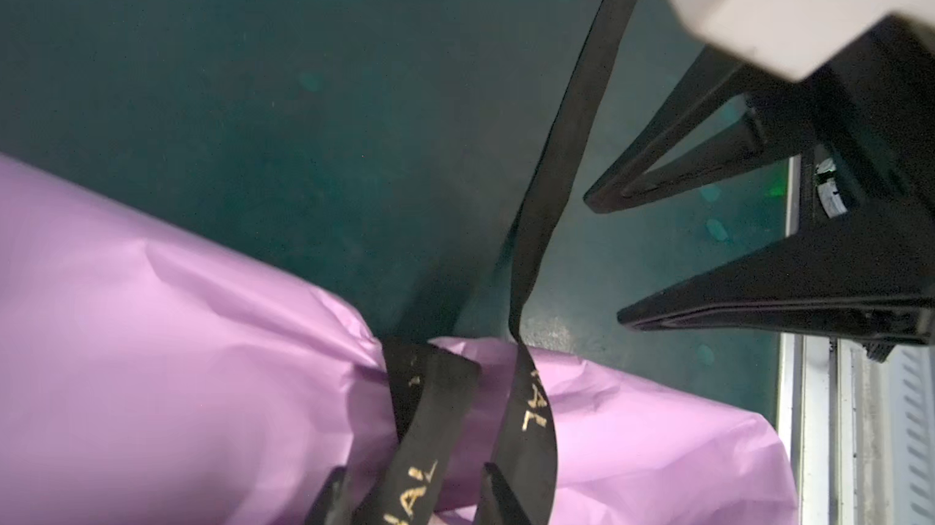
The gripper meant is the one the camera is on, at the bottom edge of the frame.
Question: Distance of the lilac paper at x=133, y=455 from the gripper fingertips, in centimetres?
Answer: 8.1cm.

